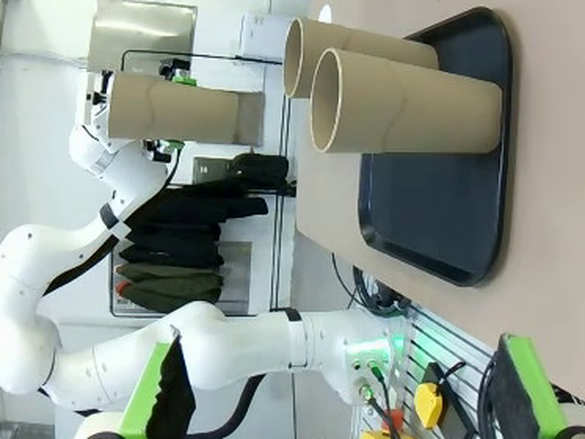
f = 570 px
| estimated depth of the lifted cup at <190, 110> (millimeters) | 735 |
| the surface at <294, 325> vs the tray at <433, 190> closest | tray at <433, 190> |
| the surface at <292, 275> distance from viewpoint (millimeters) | 4396 |
